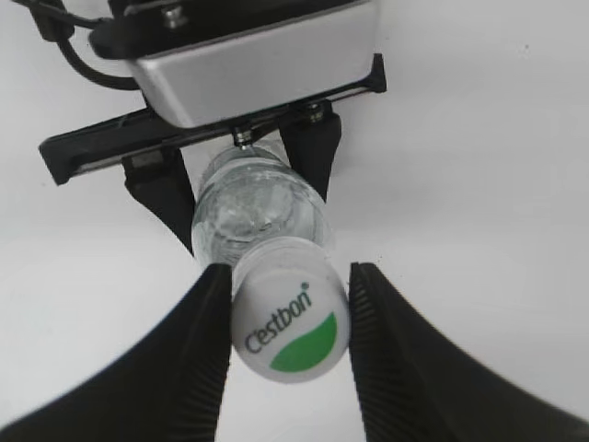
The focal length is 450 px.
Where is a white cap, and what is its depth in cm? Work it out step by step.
Position in the image: (291, 313)
Edges: (291, 238), (291, 382)
Size in pixels = 382 - 238 = 144 px
Physical size ≈ 4.0 cm
Depth = focal length × physical size / size in pixels = 450 × 4.0 / 144 = 12.5 cm
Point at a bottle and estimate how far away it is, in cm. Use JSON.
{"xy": [260, 223], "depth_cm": 17.8}
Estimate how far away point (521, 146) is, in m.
0.34
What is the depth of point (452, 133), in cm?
32.7
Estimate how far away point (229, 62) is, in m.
0.13
